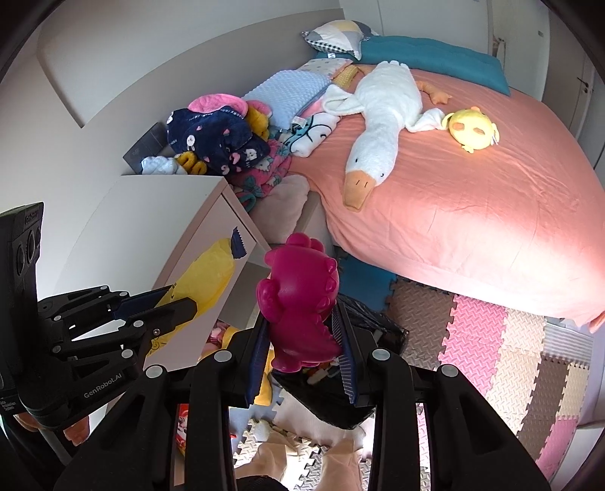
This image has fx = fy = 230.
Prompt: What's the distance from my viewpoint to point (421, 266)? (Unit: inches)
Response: 29.9 inches

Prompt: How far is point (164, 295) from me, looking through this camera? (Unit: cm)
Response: 15.3 centimetres

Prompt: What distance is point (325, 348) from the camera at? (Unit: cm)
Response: 9.1 centimetres

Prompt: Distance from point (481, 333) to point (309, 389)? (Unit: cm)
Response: 73.5 centimetres

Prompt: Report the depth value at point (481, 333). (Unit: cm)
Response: 70.5 centimetres

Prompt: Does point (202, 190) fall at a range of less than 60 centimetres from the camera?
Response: yes

